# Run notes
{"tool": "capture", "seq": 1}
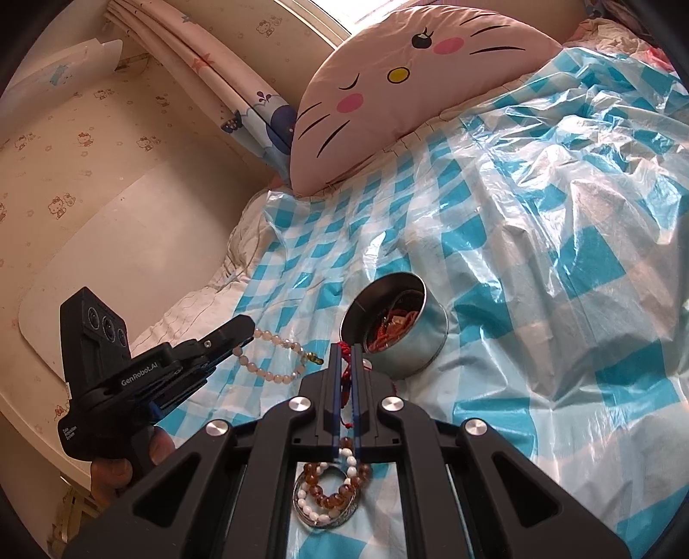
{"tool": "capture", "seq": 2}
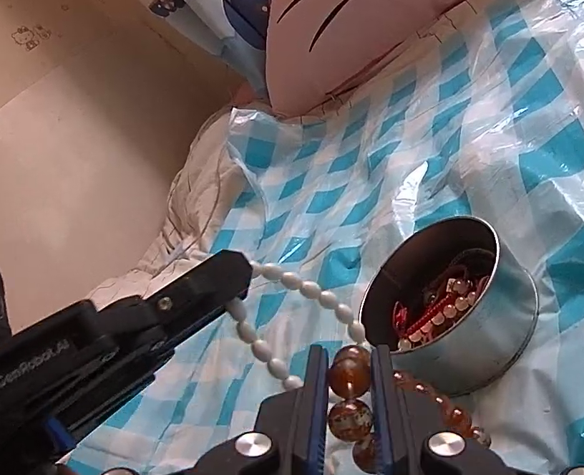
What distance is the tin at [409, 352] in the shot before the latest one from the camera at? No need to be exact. That's 0.21 meters.
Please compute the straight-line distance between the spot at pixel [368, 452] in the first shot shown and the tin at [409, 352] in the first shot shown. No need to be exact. approx 0.16 meters
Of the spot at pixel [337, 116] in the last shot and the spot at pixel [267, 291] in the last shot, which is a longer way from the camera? The spot at pixel [337, 116] in the last shot, it's more distant.
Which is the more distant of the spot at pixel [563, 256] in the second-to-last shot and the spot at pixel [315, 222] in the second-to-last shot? The spot at pixel [315, 222] in the second-to-last shot, I'd say.
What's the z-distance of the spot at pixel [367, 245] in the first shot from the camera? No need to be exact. It's about 0.43 meters away.
